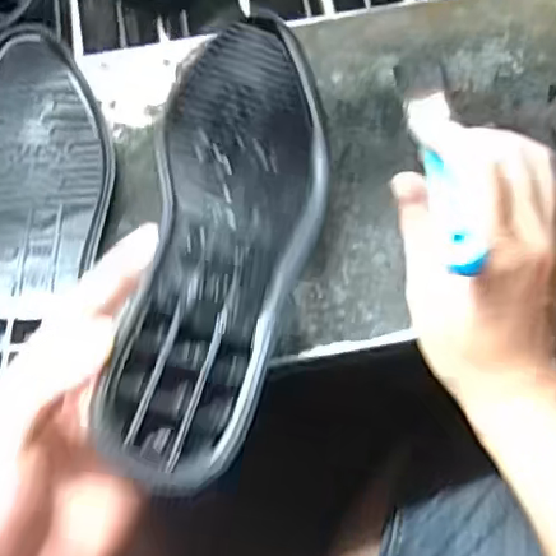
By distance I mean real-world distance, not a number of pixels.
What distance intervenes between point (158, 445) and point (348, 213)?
0.637 feet

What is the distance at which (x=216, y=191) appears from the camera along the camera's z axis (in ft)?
1.275

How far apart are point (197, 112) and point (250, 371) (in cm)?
15.1

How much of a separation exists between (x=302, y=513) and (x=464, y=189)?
1.473 ft

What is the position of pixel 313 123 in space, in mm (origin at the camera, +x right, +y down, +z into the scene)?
(20, -89, 422)

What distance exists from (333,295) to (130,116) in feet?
0.594

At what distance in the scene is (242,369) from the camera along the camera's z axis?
346mm

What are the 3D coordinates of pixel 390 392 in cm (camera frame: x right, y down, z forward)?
(10.5, 10.5, 70.6)

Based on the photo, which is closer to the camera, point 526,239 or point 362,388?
point 526,239

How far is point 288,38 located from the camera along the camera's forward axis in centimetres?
44.2

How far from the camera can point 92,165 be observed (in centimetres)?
47.0

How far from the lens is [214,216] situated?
1.245 ft

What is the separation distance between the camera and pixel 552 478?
1.263ft

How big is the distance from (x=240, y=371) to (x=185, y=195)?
0.096 metres

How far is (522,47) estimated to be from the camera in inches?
19.61

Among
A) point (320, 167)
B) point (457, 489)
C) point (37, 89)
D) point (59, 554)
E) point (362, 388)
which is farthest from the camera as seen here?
point (362, 388)

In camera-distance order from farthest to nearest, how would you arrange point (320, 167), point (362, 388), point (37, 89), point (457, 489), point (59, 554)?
point (362, 388) > point (457, 489) > point (37, 89) > point (320, 167) > point (59, 554)

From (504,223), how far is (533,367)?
80mm

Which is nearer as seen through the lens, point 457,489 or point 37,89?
point 37,89

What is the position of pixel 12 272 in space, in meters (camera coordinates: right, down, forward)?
(-0.155, -0.004, 0.440)

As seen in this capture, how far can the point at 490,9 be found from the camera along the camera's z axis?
506 millimetres

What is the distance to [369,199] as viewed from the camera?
46.6 centimetres

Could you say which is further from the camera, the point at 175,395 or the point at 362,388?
the point at 362,388
